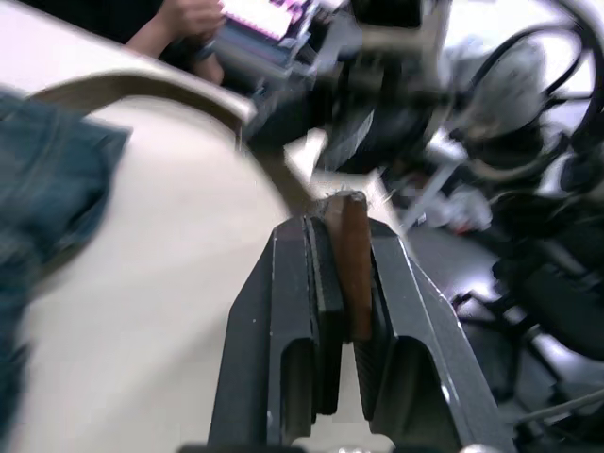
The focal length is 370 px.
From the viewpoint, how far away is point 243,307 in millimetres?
64

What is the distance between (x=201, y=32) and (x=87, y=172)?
718mm

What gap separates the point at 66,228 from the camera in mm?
220

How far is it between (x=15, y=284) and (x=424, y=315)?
0.189 metres

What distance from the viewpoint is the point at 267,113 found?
197mm

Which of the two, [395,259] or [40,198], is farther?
[40,198]

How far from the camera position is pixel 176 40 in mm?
862

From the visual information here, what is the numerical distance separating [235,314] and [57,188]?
236mm

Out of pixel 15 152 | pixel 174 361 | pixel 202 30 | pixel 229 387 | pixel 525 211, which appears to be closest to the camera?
pixel 229 387

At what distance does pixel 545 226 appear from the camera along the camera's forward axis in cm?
31.8

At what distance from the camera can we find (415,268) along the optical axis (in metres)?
0.070

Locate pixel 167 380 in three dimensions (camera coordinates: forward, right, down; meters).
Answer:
(0.175, -0.064, 0.074)

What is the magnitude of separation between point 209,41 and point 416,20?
2.721 feet

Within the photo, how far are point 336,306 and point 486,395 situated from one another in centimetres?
2.6

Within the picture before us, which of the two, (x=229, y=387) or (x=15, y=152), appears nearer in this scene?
(x=229, y=387)

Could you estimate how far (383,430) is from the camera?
0.225 feet

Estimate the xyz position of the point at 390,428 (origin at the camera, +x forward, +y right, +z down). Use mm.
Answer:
(67, 16, 37)

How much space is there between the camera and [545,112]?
27.0cm

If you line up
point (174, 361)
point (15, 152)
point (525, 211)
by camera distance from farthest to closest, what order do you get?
point (525, 211)
point (15, 152)
point (174, 361)

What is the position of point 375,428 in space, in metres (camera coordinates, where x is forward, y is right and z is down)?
(0.070, 0.014, 0.038)

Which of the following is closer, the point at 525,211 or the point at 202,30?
the point at 525,211

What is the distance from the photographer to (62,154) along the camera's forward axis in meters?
0.277

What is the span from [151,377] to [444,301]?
0.511 feet
